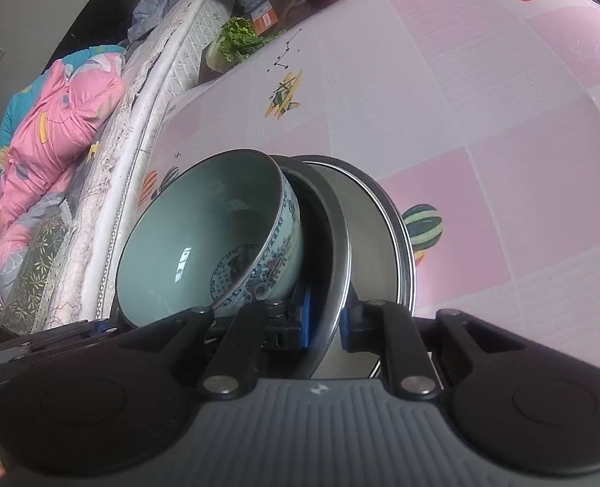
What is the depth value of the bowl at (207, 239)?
19.9 cm
